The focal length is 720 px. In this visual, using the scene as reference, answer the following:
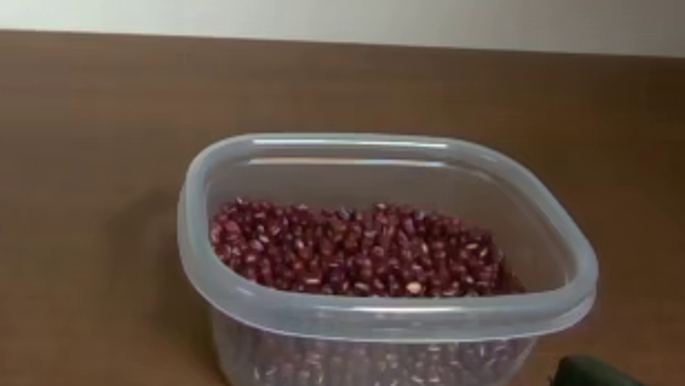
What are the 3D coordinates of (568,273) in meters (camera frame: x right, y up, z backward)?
(0.084, -0.030, -0.301)

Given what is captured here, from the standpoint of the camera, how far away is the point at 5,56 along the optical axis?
1.710 feet

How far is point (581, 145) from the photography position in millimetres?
550

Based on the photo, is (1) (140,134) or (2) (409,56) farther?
(2) (409,56)

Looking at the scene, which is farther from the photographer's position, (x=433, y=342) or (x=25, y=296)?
(x=25, y=296)

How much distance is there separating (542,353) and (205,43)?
14.65 inches

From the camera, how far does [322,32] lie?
632 millimetres

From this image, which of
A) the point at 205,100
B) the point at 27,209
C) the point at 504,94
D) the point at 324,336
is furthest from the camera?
the point at 504,94

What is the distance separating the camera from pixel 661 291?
0.423 m

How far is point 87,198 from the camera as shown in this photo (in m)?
0.396

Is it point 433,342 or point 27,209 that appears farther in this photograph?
point 27,209

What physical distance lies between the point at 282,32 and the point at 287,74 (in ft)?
0.221

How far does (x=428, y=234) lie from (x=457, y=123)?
21.2 cm

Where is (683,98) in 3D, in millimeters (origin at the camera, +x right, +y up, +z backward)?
(276, 80, -648)

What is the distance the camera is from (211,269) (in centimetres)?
26.0

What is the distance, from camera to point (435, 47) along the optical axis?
0.664 m

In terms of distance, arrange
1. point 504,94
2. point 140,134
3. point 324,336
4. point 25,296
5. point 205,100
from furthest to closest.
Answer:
point 504,94
point 205,100
point 140,134
point 25,296
point 324,336

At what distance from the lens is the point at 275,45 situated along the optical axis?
617 mm

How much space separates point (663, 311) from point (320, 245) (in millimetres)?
194

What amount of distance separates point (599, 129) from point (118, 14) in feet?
1.277

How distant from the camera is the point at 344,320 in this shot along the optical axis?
25.7 centimetres

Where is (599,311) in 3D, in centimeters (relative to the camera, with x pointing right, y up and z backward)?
(12.6, -5.8, -39.9)

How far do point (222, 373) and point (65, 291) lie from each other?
88mm
